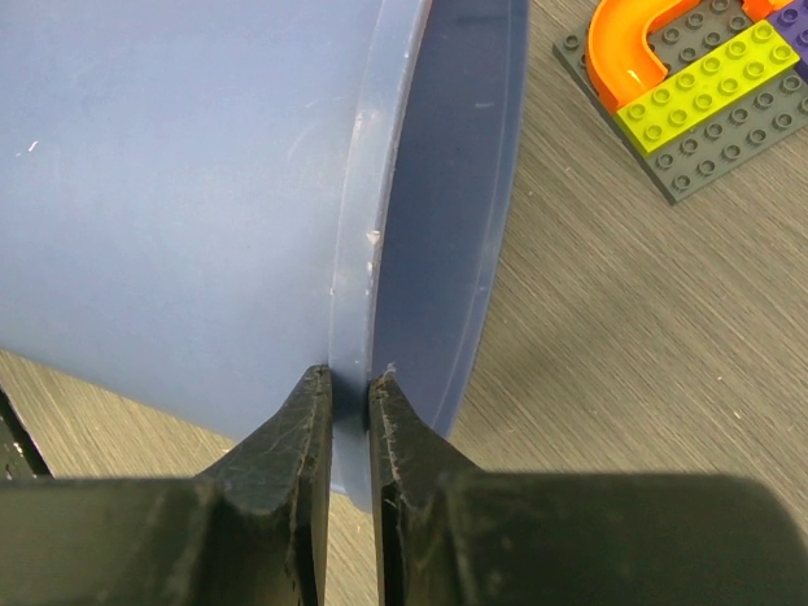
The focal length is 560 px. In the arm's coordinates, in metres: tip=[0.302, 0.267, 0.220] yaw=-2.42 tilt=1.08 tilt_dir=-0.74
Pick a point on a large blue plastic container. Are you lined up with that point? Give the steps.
Large blue plastic container: at (127, 169)
Spot straight below the gripper: (351, 386)
Error right in the image ~ -0.058 m
Error up in the image ~ 0.059 m
Image right, in the arm's axes = (cos(yaw), sin(yaw)) = (cos(-2.42), sin(-2.42)) = (-0.751, -0.661)
Image up, in the arm's axes = (-sin(yaw), cos(yaw)) = (0.661, -0.751)
Move = error right * image right + error up * image up = -0.058 * (-0.751, -0.661) + 0.059 * (0.661, -0.751) = (0.083, -0.006) m
Target = tip + move = (0.302, 0.267) + (0.083, -0.006) = (0.385, 0.261) m
Distance to move = sqrt(0.083**2 + (-0.006)**2) = 0.083 m
Lined up (within 0.02 m)? 0.083 >= 0.02, so no
